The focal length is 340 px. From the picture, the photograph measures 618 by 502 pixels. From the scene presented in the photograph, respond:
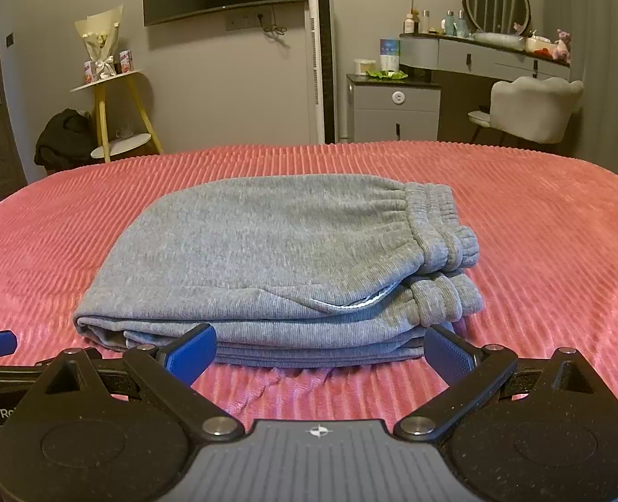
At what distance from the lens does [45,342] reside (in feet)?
0.776

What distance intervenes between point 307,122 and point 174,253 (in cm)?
177.8

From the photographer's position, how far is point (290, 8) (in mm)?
1523

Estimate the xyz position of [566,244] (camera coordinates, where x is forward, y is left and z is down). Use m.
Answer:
(0.303, -0.294, -0.007)

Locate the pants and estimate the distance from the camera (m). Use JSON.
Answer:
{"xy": [270, 268], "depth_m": 0.247}

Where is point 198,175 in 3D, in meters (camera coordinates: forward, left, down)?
(0.517, 0.179, -0.122)

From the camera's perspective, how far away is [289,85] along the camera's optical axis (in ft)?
5.821

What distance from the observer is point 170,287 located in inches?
9.26

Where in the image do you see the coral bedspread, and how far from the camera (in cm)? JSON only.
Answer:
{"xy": [563, 259], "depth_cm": 28.2}

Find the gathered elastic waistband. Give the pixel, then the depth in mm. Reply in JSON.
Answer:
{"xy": [441, 223], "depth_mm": 235}

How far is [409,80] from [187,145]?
4.539ft

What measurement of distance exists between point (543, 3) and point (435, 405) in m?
2.327

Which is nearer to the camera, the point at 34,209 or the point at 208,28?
the point at 34,209

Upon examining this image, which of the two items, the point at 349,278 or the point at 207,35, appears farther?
the point at 207,35

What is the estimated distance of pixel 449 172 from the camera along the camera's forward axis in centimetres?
47.3

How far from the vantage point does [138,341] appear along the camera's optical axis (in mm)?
225

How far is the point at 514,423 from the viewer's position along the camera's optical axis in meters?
0.051

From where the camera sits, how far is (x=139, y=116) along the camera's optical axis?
6.070 ft

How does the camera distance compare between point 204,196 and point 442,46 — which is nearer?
point 204,196

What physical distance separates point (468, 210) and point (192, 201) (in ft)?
1.047
